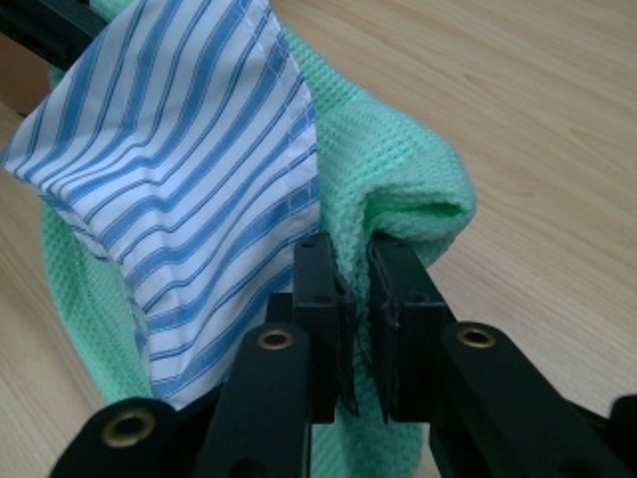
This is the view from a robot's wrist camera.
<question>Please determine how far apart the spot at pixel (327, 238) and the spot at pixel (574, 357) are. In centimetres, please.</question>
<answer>Approximately 15.5 centimetres</answer>
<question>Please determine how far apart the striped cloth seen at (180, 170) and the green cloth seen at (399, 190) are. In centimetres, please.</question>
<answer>Approximately 6.0 centimetres</answer>
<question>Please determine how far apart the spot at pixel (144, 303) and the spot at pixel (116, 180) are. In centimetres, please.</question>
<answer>Approximately 4.3 centimetres</answer>
